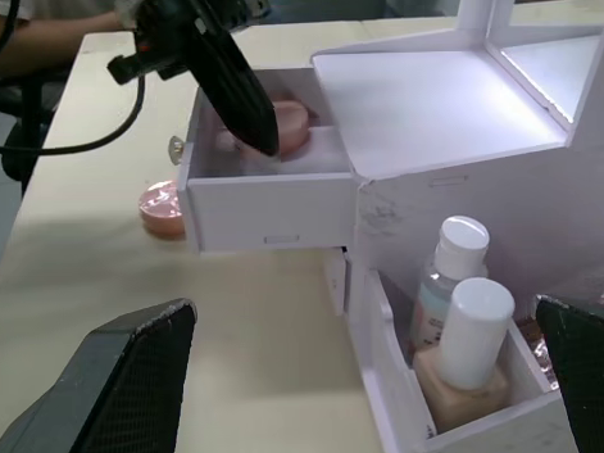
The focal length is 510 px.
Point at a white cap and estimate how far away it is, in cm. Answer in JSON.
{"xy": [482, 304], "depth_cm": 19.4}
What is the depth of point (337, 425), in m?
0.269
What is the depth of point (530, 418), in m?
0.195
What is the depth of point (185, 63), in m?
0.290
